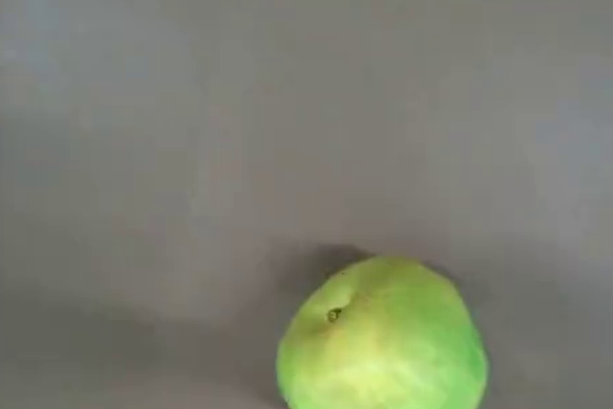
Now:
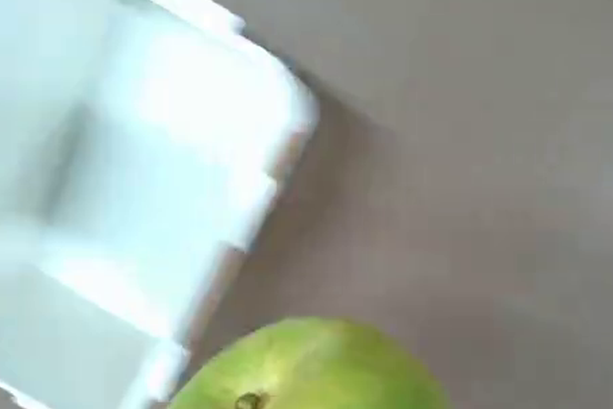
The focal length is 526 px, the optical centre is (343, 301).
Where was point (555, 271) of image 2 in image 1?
[166, 55]
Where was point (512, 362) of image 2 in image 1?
[158, 219]
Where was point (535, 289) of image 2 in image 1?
[147, 91]
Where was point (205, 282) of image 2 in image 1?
out of view
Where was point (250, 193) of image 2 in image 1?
out of view
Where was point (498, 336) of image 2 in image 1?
[122, 182]
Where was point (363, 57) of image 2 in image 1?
out of view
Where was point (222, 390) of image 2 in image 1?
moved
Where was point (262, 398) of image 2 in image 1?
moved
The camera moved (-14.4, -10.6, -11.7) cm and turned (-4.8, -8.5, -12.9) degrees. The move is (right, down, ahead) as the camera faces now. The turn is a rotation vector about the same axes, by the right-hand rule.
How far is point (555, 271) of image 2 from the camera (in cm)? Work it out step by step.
Same point in image 1: (166, 55)
Lens distortion: small
Without the rotation = (166, 55) rotated by (4.8, 8.5, 12.9) degrees = (307, -18)
Shift in y = -18 - 271 = -289 px
Pixels from centre = -18 - 301 = -319 px
Depth = (focal length × move down - pixels from centre × move ahead) / shift = (526 × (-10.6) - (-319) × (-11.7)) / (-289) = (-5575.6 - 3732.3) / (-289) = -9307.9 / (-289) = 32.2 cm
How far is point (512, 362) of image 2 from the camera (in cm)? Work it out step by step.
Same point in image 1: (158, 219)
Lens distortion: small
Without the rotation = (158, 219) rotated by (4.8, 8.5, 12.9) degrees = (266, 147)
Shift in x = 266 - 512 = -246 px
Pixels from centre = 266 - 343 = -77 px
Depth = (focal length × move right - pixels from centre × move ahead) / shift = (526 × (-14.4) - (-77) × (-11.7)) / (-246) = (-7574.4 - 900.9) / (-246) = -8475.3 / (-246) = 34.5 cm
